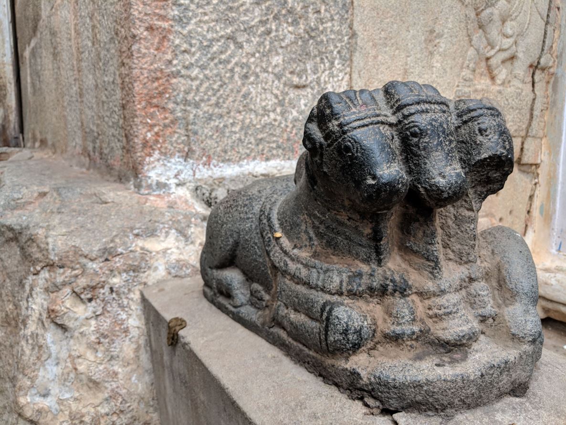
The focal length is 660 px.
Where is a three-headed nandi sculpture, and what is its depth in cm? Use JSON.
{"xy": [385, 254], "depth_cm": 79.4}
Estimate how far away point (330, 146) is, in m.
0.752
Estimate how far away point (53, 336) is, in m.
1.056
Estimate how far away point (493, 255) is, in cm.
83.4
